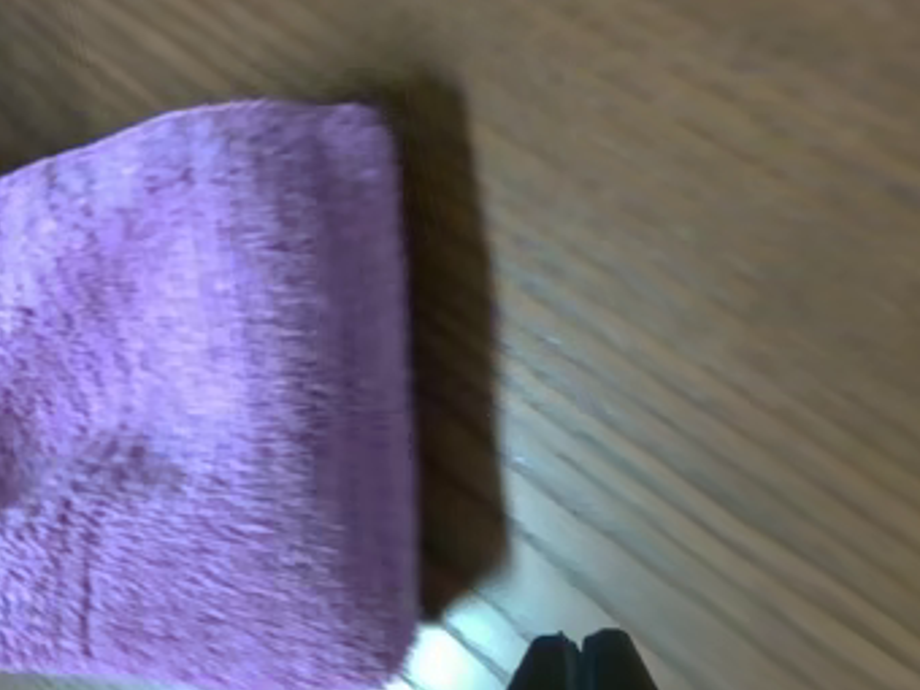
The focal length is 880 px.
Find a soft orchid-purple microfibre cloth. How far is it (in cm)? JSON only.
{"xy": [79, 372], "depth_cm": 18.1}
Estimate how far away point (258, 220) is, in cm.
16.0
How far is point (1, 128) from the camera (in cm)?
21.8
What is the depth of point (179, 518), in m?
0.159
